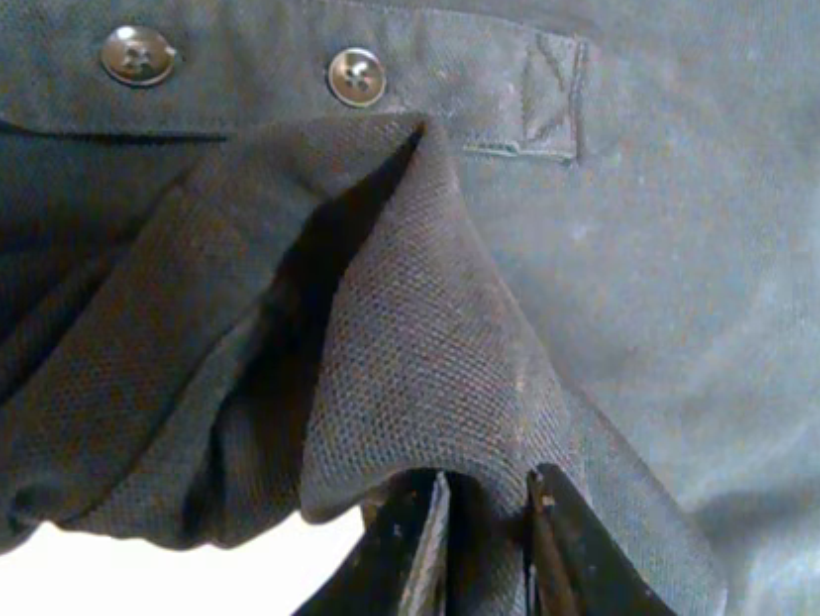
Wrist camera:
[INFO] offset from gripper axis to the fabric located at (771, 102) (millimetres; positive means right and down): (79, -33)
